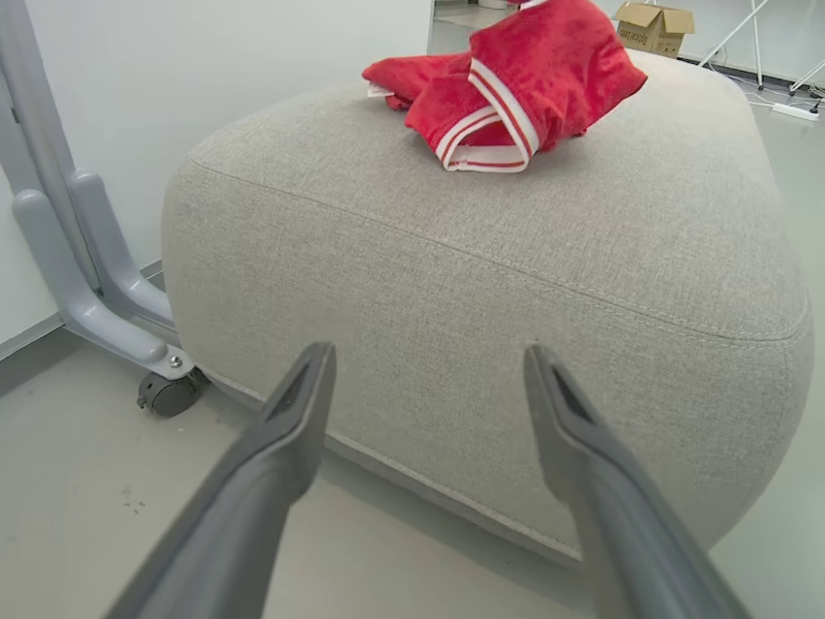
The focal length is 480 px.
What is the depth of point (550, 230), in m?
0.32
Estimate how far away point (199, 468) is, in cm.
53.5
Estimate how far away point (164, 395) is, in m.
0.57
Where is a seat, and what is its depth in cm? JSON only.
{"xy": [467, 310], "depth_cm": 32.0}
